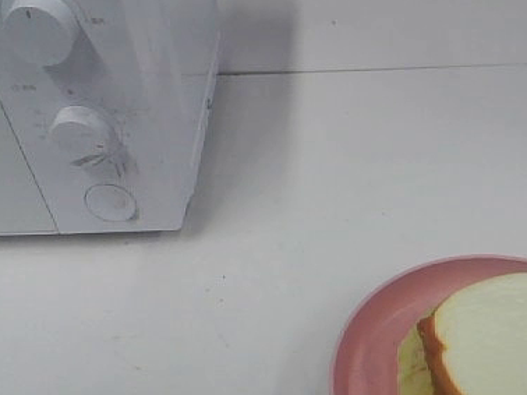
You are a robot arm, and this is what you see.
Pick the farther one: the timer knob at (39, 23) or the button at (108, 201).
button
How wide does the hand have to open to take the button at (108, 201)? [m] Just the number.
0.036
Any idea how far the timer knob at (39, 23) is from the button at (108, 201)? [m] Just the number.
0.143
